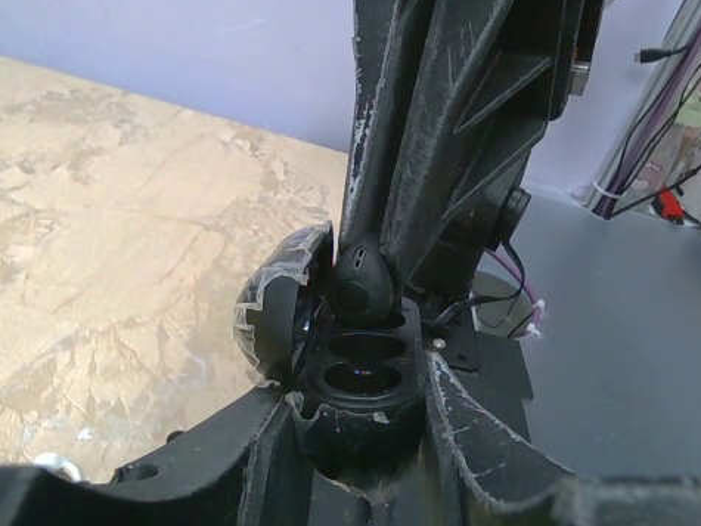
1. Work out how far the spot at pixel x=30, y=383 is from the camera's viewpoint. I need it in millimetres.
341mm
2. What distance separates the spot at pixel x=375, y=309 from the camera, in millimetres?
135mm
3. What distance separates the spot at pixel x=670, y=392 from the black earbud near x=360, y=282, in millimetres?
446mm
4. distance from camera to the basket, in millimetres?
basket not found
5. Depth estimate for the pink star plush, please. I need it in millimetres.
no pink star plush in view
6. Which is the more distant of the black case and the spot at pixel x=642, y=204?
the spot at pixel x=642, y=204
